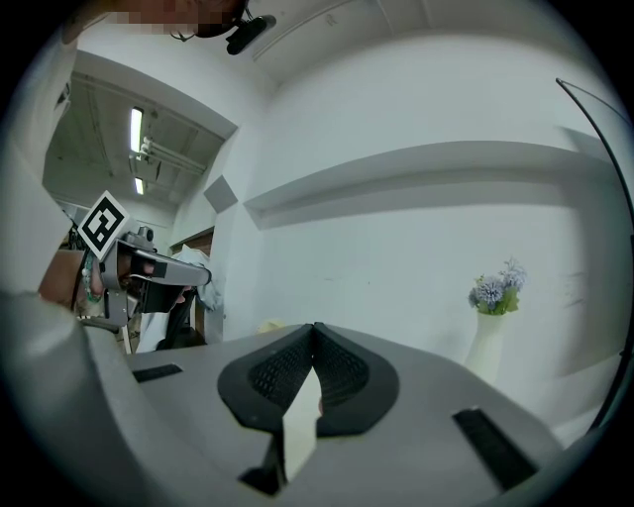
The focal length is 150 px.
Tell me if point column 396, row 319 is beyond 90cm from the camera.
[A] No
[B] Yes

[A]

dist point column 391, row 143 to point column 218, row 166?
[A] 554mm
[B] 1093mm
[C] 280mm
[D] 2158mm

[B]

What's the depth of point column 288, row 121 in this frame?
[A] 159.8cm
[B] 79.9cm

[B]

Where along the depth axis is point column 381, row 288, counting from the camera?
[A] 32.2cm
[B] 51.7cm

[B]

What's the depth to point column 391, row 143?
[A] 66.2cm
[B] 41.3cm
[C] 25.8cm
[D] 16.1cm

[B]

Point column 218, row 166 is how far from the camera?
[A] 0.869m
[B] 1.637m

[A]

